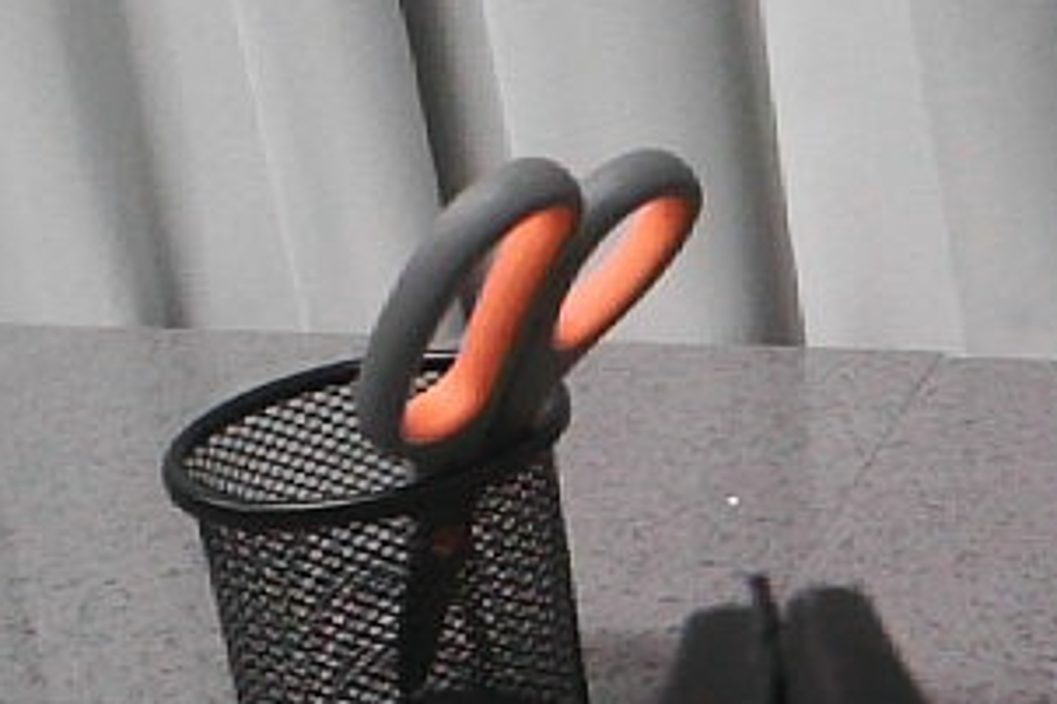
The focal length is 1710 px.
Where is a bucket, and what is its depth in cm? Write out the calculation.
Pixel: (393, 632)
Edges: (227, 644), (575, 609)
Apparent span = sqrt((575 - 227)**2 + (644 - 609)**2) = 350 px
Actual span ~ 7.5 cm
Distance = focal length * actual span / apparent span = 1710 * 7.5 / 350 = 36.6 cm
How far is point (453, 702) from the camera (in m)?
0.37
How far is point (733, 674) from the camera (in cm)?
9.9
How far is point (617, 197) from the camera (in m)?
0.33
